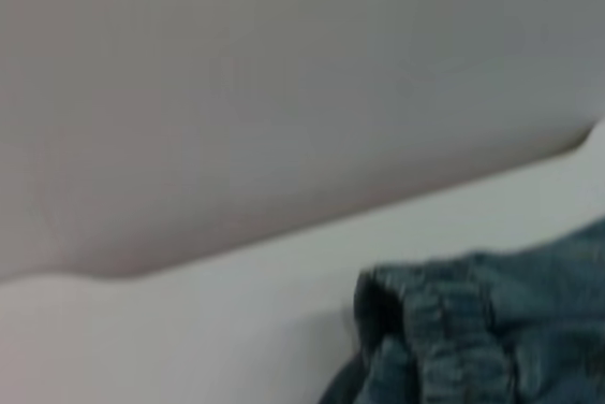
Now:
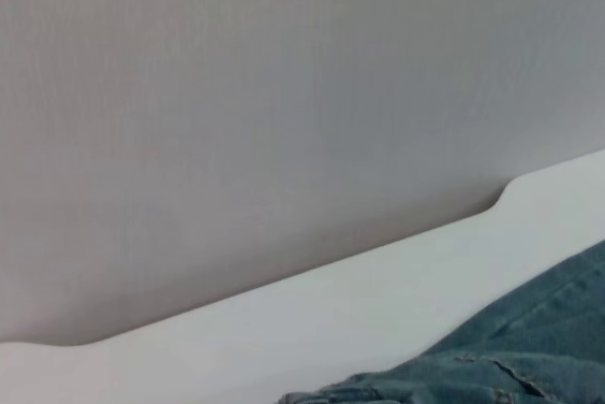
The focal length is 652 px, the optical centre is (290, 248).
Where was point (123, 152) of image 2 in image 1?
[166, 59]
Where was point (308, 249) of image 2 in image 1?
[364, 187]
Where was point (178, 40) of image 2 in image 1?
out of view
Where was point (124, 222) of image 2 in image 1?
[166, 145]
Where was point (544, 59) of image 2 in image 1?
out of view
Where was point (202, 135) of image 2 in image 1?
[253, 44]
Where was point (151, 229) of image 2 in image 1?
[195, 154]
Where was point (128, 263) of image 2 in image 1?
[169, 193]
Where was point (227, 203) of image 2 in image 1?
[279, 128]
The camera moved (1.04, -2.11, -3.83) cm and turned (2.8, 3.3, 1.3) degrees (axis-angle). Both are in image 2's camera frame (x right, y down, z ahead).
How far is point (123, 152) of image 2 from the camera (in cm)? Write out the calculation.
In image 1: (166, 59)
Lens distortion: small
With the camera's turn undone = (166, 59) rotated by (-2.8, -3.3, -1.3) degrees = (125, 94)
Shift in y = 94 - 152 = -58 px
Pixels from centre = 94 - 248 = -154 px
Depth = (focal length × move down - pixels from centre × move ahead) / shift = (652 × (-2.11) - (-154) × (-3.83)) / (-58) = (-1375.72 - 589.82) / (-58) = -1965.54 / (-58) = 33.9 cm
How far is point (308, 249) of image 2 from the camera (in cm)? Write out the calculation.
In image 1: (364, 187)
Lens distortion: small
With the camera's turn undone = (364, 187) rotated by (-2.8, -3.3, -1.3) degrees = (325, 218)
Shift in y = 218 - 249 = -31 px
Pixels from centre = 218 - 248 = -30 px
Depth = (focal length × move down - pixels from centre × move ahead) / shift = (652 × (-2.11) - (-30) × (-3.83)) / (-31) = (-1375.72 - 114.9) / (-31) = -1490.62 / (-31) = 48.1 cm
